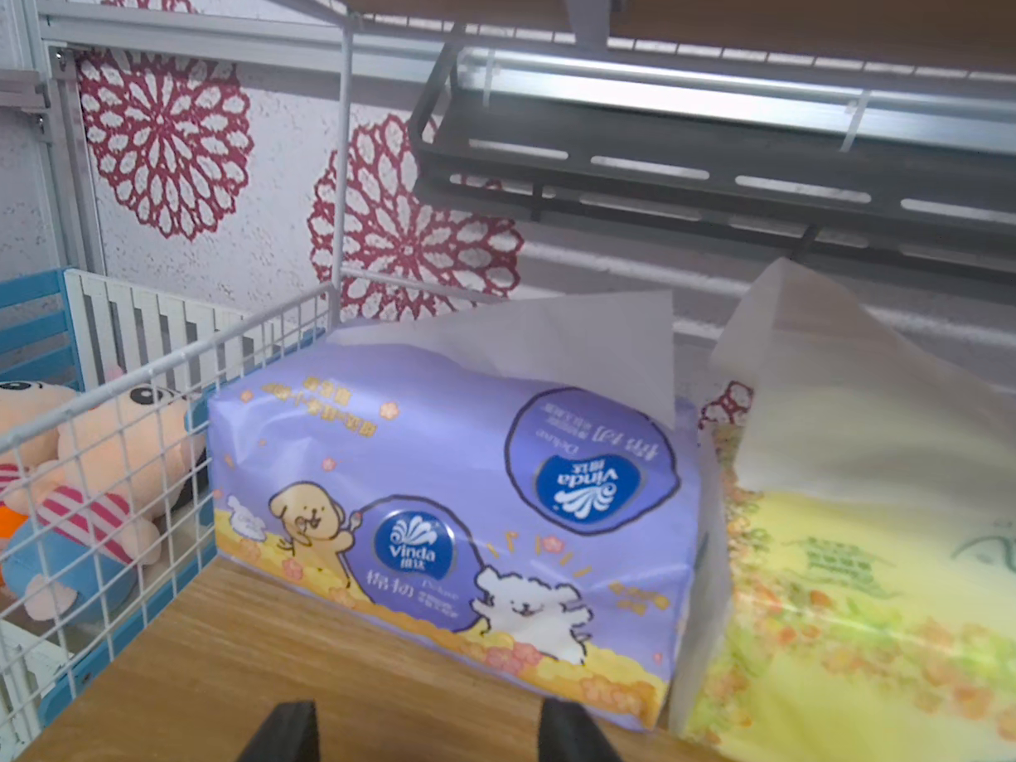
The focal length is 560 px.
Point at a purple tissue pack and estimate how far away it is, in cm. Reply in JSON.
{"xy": [479, 507], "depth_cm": 14.5}
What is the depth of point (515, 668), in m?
0.151
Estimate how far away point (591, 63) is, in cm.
38.6
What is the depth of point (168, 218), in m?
0.591
